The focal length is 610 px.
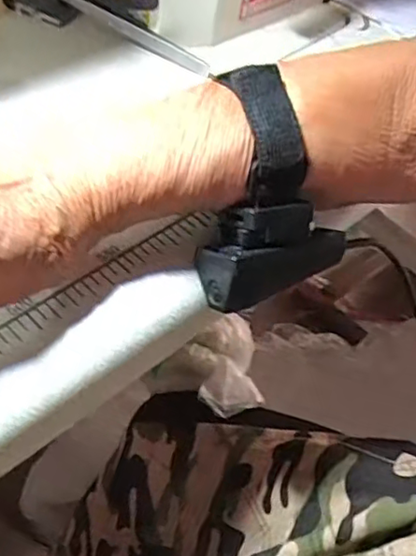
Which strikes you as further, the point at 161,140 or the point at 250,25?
the point at 250,25

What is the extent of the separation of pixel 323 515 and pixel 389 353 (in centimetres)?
46.6

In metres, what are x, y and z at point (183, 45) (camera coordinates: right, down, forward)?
(-0.016, -0.143, 0.401)

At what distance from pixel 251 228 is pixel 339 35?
0.22 metres

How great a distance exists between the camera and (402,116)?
29.7 cm

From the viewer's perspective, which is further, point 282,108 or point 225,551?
point 225,551

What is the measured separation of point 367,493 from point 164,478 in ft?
0.54

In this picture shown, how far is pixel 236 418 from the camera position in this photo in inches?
19.26

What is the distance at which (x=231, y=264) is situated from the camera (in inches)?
10.78

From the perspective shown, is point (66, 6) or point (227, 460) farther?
point (227, 460)

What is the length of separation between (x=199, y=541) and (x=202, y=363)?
0.14m

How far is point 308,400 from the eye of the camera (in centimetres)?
82.7

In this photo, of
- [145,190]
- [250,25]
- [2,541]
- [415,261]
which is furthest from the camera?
[2,541]

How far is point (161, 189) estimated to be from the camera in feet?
0.86

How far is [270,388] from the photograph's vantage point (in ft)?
2.73

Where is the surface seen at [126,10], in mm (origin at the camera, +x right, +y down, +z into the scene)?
(-51, -163, 396)

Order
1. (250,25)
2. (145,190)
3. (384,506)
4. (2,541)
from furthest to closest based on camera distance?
(2,541) → (250,25) → (384,506) → (145,190)

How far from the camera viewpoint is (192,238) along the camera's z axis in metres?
0.31

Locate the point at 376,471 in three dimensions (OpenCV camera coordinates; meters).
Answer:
(0.114, 0.132, 0.414)

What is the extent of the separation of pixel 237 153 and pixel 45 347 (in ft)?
0.38

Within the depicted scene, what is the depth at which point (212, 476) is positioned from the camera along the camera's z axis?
1.510 feet

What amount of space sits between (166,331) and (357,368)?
58.4cm

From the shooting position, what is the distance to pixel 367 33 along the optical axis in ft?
1.46
